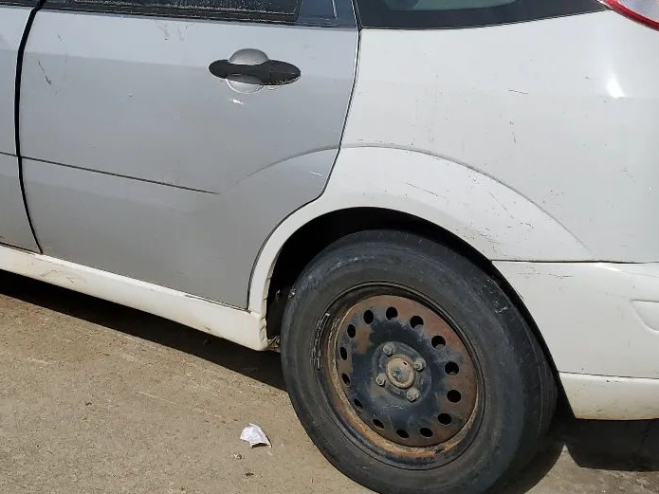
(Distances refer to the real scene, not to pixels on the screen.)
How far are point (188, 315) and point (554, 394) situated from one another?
42.2 inches

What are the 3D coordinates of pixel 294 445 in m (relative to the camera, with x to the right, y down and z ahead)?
(-0.10, 0.56, 3.65)

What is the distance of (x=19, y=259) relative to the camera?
156 inches

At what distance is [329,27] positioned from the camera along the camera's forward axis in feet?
10.4

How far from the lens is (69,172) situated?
3657mm

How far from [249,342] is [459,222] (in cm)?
82

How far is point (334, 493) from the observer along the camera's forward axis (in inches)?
135

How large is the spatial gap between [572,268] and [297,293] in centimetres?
76

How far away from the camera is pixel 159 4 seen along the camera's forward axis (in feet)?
11.4

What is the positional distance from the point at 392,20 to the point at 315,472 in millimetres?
1251

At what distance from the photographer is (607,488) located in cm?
352

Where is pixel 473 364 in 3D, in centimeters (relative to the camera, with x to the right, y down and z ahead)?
(35, 28, 317)

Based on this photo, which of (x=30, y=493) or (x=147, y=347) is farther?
(x=147, y=347)

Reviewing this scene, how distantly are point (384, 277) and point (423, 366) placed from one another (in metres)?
0.25

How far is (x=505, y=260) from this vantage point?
3030 mm

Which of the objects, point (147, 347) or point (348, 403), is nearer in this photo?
point (348, 403)

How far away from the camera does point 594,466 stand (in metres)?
3.63

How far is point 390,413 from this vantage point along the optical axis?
10.9ft

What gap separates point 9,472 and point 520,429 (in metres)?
1.36

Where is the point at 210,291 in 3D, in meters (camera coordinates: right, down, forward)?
(-0.34, 0.12, 3.56)
